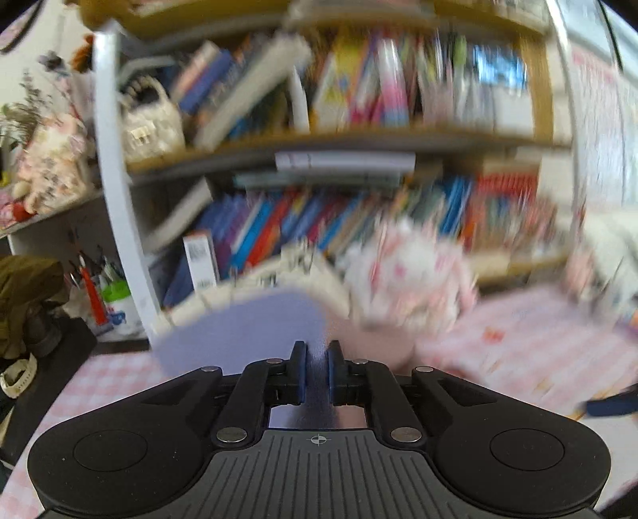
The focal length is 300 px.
The z-distance from the camera to the point at [468, 207] is 56.1 centimeters.
Relative to the camera, the point at [390, 197] sits at a depth of 56.0 centimeters.
Depth comparison of the point at [160, 429] and the point at [161, 239]: the farther is the point at [161, 239].
Relative to the camera, the point at [382, 263] sits at a depth of 44.2 centimeters.
Measured point to point, the point at [161, 239] and the point at [160, 429] are 48.9 centimeters apart.
